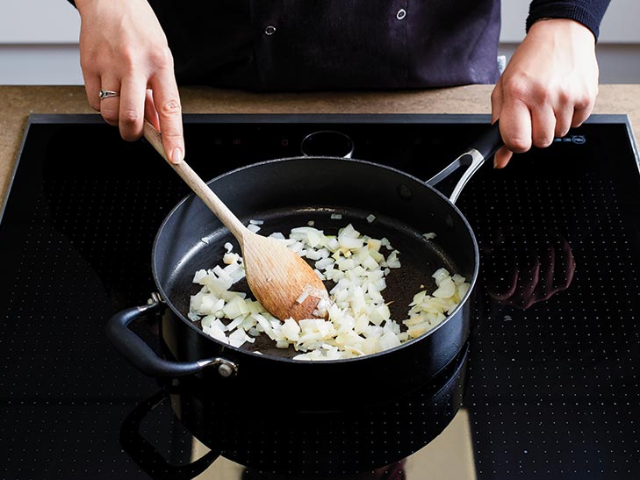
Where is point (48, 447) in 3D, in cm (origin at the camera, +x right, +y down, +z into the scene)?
(-27, 20, 81)

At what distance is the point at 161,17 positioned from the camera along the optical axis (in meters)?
1.25

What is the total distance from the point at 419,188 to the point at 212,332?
12.0 inches

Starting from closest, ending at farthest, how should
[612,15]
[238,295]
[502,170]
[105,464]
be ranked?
[105,464] < [238,295] < [502,170] < [612,15]

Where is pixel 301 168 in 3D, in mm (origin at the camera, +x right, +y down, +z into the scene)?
(-23, -91, 1039)

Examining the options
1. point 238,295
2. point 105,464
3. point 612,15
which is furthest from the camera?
point 612,15

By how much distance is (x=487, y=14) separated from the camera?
125 centimetres

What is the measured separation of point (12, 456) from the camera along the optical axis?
0.80m

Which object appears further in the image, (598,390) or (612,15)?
(612,15)

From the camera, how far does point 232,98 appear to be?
1.24m

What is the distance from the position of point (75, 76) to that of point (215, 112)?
95 cm

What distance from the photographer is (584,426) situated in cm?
82

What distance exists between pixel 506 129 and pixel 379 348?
1.08 ft

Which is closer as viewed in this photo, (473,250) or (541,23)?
(473,250)

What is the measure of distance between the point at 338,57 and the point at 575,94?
0.35m

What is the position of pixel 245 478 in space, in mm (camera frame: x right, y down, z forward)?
(-71, 226, 780)

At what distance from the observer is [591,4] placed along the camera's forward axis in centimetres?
107

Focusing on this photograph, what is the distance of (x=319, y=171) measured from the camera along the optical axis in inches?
41.0

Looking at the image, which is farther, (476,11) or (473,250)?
(476,11)

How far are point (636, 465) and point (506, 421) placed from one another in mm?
127

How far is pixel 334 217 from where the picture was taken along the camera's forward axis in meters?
1.07

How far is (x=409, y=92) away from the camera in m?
1.25

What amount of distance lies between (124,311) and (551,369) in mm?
450
